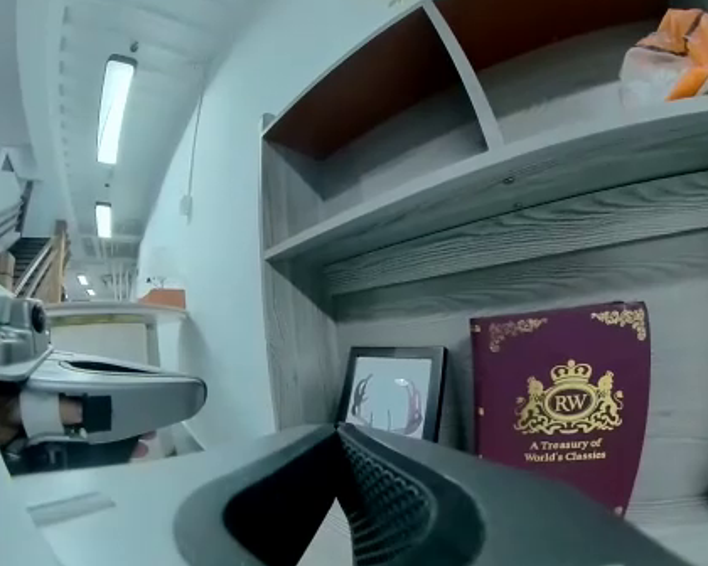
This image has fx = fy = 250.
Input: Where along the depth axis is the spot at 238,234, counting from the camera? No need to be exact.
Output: roughly 29 inches
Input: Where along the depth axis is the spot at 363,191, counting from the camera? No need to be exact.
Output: roughly 16 inches
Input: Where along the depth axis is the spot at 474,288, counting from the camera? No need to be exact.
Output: roughly 11 inches
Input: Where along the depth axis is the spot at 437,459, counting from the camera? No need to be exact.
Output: roughly 3 inches
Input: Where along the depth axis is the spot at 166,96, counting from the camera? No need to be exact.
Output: roughly 60 inches
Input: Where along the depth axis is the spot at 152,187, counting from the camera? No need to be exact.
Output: roughly 98 inches
